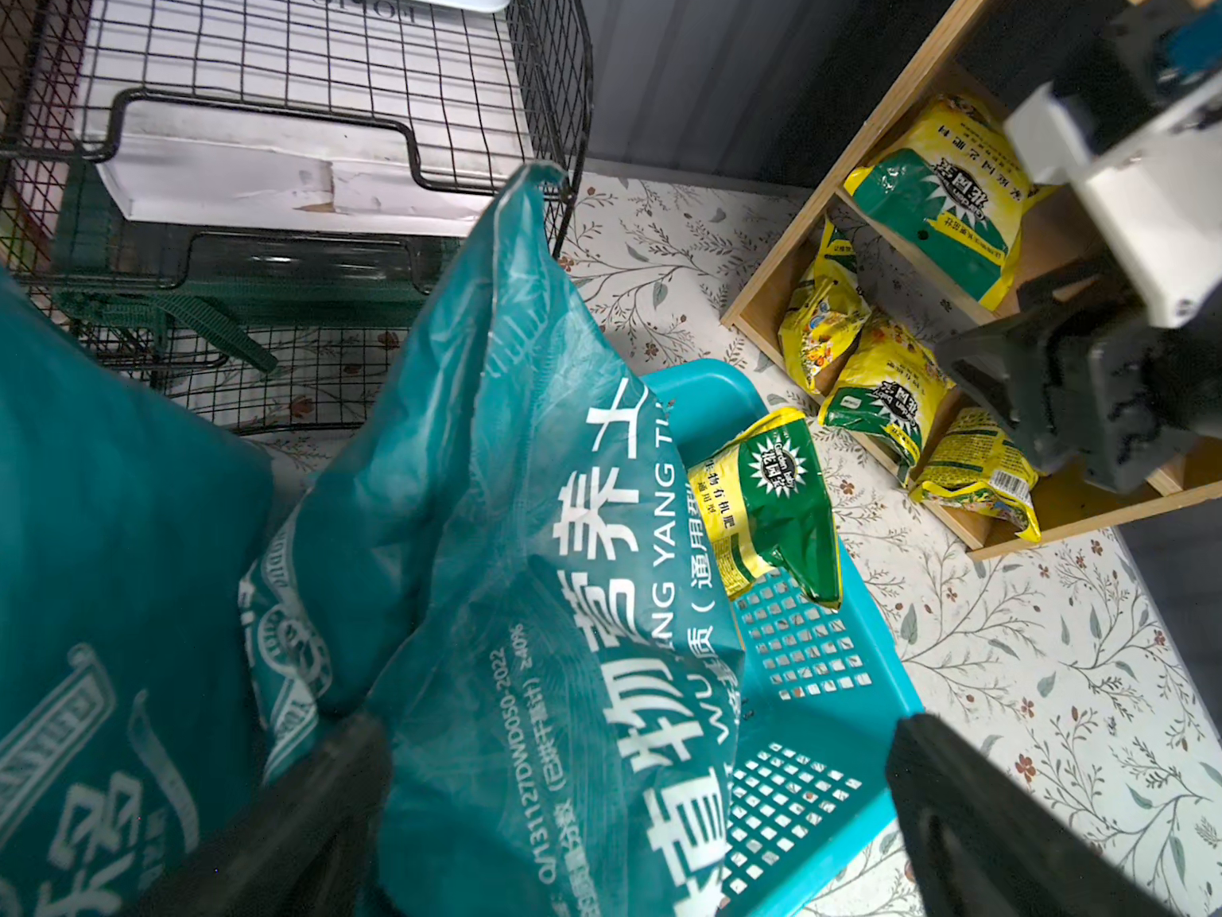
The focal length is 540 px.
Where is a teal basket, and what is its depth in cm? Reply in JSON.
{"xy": [832, 693], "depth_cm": 34.3}
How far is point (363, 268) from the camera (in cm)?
28.7
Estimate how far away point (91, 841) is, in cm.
8.8
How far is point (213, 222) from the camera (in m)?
0.24
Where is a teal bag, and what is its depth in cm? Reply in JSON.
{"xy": [482, 590], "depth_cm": 15.7}
